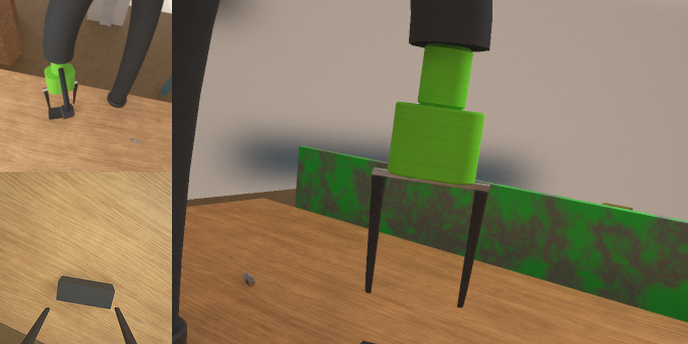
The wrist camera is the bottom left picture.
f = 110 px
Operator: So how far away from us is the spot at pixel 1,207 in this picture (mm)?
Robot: 189 mm.
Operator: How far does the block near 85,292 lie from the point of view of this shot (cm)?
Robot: 19.0 cm.
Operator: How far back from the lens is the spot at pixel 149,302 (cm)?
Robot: 21.5 cm.
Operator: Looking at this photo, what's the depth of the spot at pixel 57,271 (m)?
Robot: 0.211 m.
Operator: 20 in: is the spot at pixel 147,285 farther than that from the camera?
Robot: No.
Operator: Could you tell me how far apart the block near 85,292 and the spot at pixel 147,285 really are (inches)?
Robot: 4.7 in.
